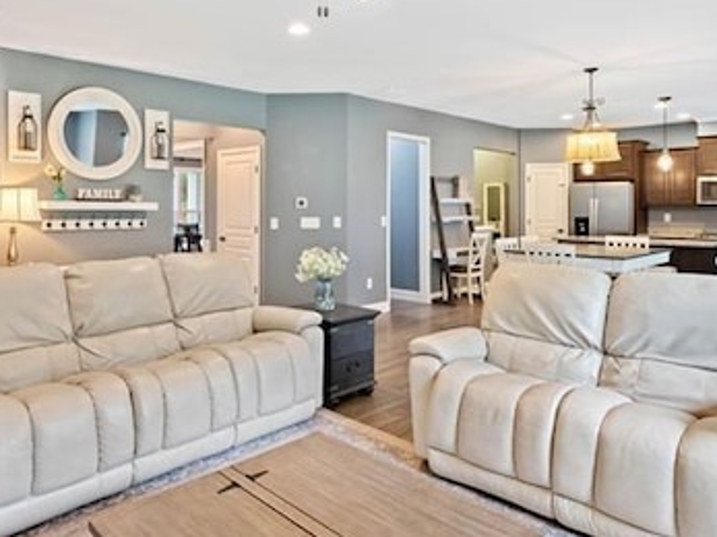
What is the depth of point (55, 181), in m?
5.074
